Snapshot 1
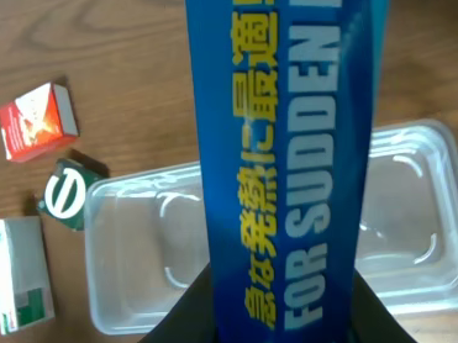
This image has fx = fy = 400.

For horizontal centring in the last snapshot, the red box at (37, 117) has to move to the right.
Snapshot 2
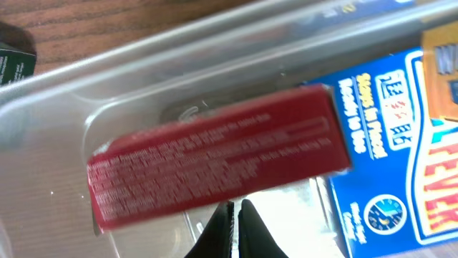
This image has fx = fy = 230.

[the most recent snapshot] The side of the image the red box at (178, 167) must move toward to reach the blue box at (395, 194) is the right.
